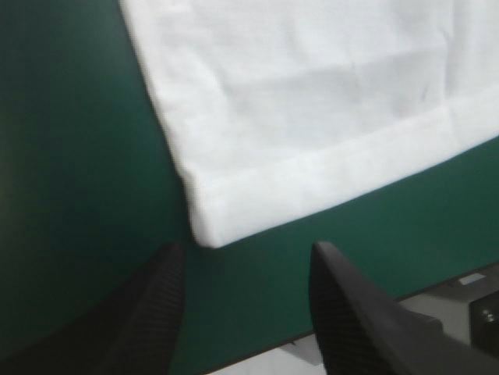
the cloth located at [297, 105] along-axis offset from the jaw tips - 4.8 centimetres
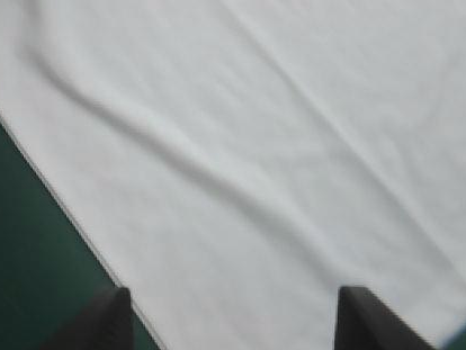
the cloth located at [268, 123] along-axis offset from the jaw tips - 22.1 centimetres
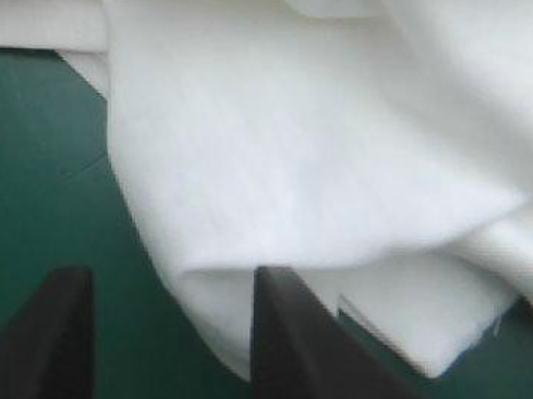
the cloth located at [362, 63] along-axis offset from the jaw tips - 5.4 centimetres
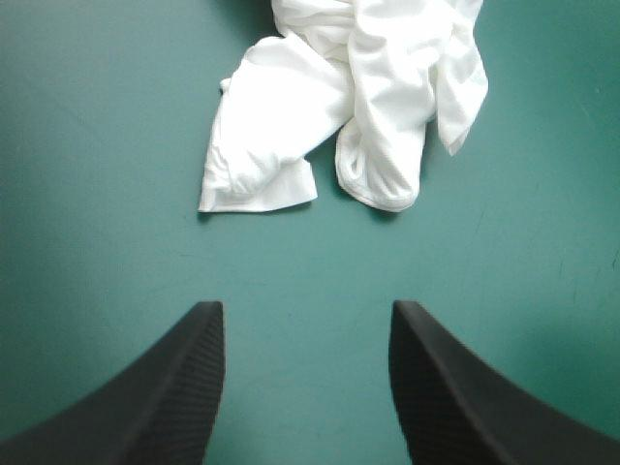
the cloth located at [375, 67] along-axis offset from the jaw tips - 21.5 centimetres
